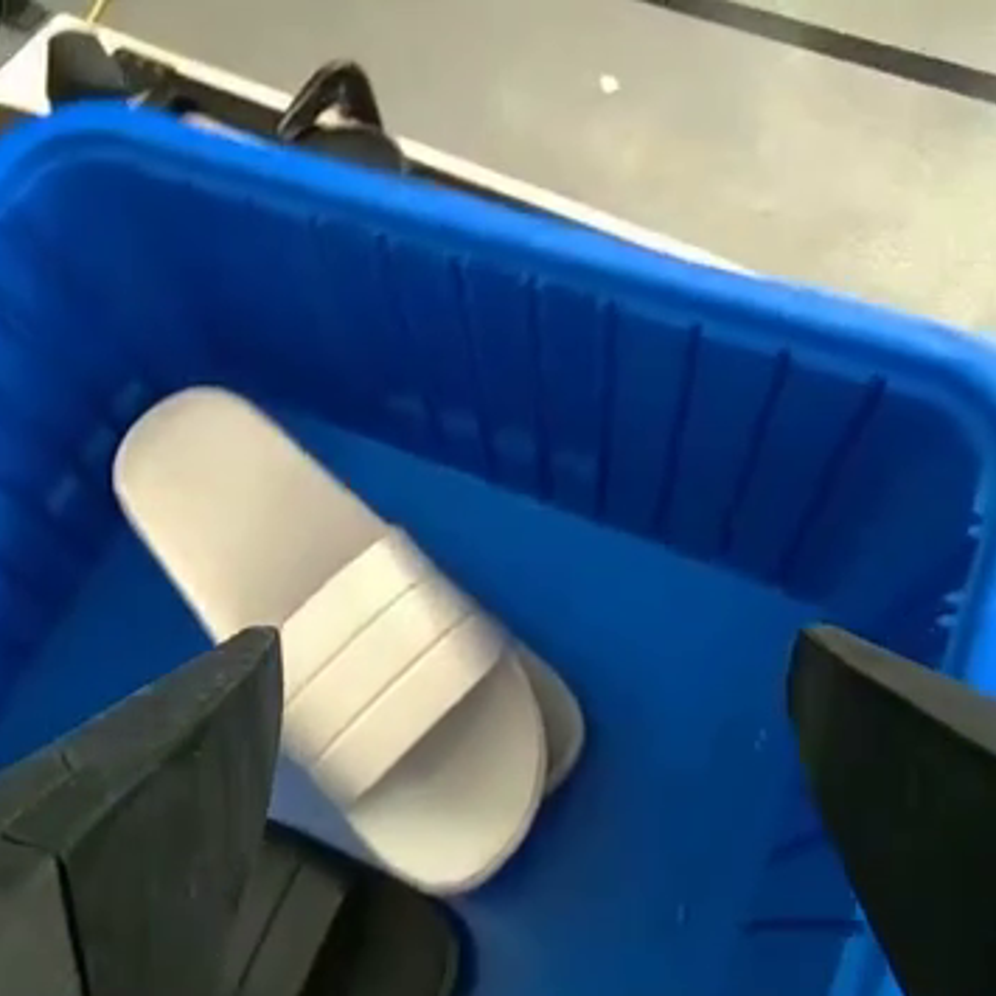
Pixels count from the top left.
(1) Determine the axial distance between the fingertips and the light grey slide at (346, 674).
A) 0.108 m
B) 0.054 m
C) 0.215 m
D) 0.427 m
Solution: C
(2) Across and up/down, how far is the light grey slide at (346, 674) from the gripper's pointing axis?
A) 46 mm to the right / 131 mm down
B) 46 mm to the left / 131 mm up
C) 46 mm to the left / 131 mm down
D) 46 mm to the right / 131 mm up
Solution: C
